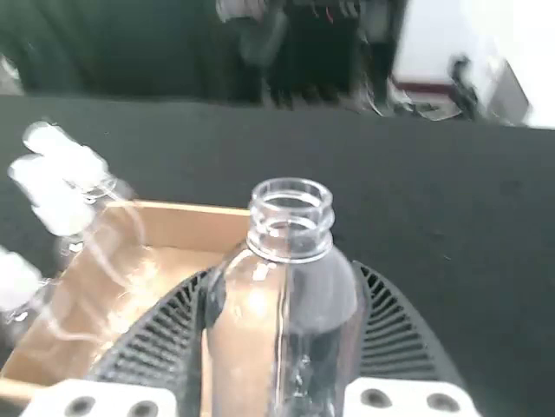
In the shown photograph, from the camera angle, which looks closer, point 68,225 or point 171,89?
point 68,225

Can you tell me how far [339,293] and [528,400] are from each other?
0.224 meters

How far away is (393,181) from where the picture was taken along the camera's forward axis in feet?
1.179

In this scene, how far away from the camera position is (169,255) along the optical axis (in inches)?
12.51

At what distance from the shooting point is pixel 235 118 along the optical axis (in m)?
0.426

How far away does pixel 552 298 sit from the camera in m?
0.284

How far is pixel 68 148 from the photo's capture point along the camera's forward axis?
239mm

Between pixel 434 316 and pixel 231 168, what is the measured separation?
216 mm

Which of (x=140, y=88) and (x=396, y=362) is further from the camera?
(x=140, y=88)

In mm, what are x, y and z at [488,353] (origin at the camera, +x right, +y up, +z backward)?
(143, -99, -262)

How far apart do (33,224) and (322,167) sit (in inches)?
10.33

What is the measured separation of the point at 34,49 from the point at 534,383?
70.1cm

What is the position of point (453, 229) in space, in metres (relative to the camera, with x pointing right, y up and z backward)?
(0.148, -0.022, -0.324)

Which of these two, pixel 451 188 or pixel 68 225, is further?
pixel 451 188

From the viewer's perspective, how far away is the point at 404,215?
1.097ft

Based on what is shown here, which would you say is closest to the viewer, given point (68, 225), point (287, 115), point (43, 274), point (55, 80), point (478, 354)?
point (68, 225)

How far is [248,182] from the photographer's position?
1.202 feet

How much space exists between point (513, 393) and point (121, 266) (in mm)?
284

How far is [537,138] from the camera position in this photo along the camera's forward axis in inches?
15.19

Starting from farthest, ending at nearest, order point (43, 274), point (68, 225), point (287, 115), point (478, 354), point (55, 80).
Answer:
1. point (55, 80)
2. point (287, 115)
3. point (43, 274)
4. point (478, 354)
5. point (68, 225)

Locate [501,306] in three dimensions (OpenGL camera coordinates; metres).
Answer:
(0.163, -0.073, -0.282)

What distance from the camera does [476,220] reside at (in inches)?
12.96

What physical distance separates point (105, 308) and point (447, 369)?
26.4 cm
